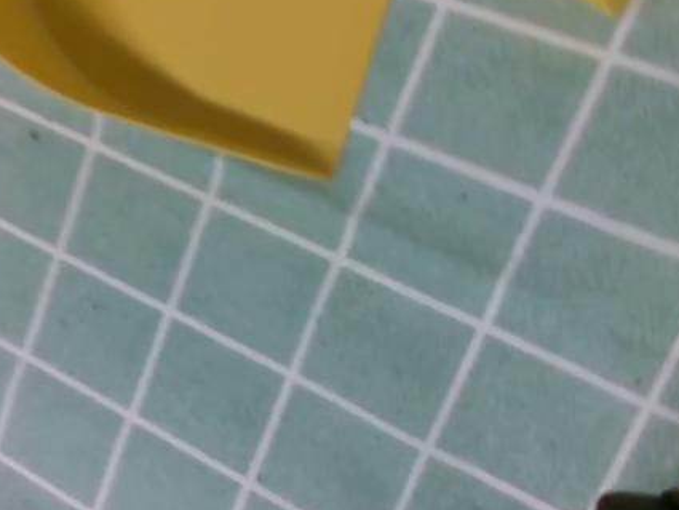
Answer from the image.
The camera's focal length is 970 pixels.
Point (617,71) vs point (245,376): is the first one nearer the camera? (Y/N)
Y.

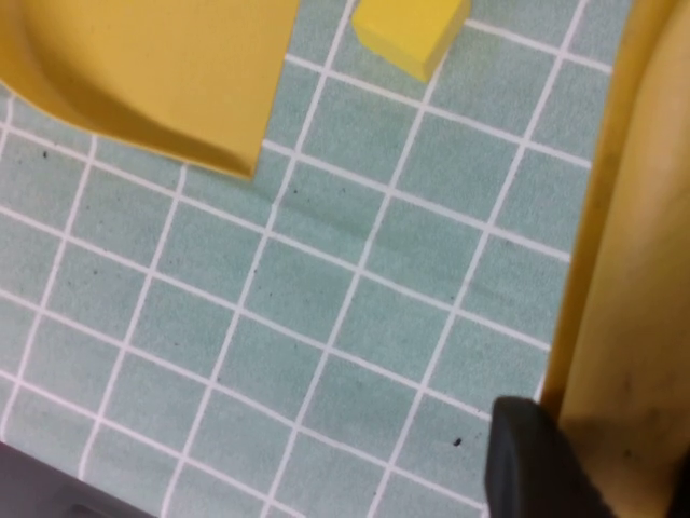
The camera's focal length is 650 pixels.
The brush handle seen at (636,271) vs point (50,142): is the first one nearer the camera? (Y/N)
Y.

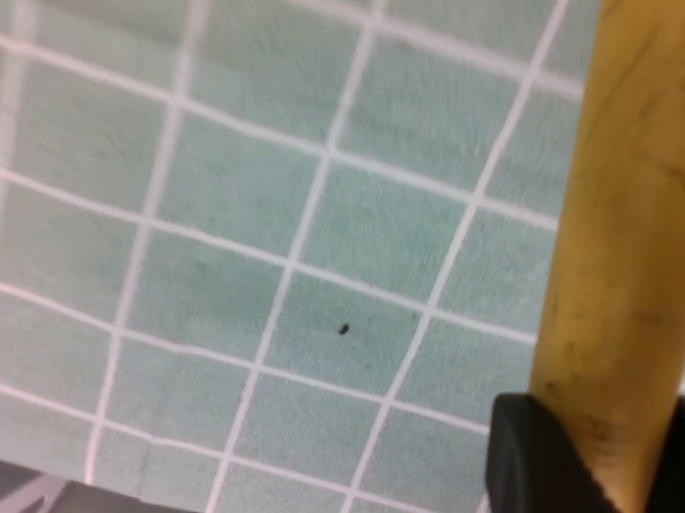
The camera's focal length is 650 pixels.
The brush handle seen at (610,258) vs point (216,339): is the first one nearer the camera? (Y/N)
Y.

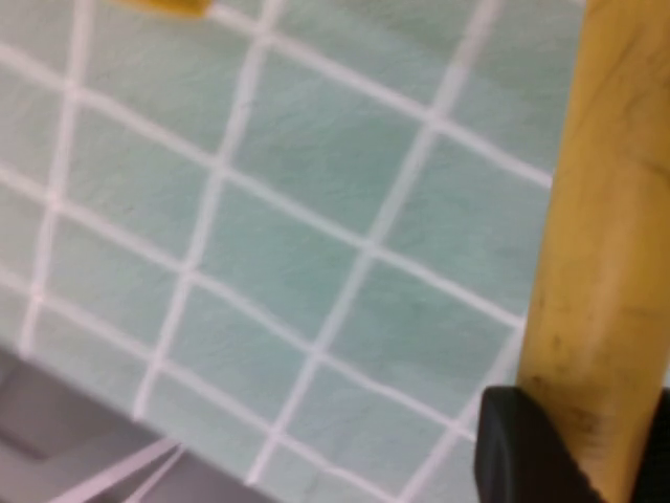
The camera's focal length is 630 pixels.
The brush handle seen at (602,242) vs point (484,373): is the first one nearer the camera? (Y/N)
Y.

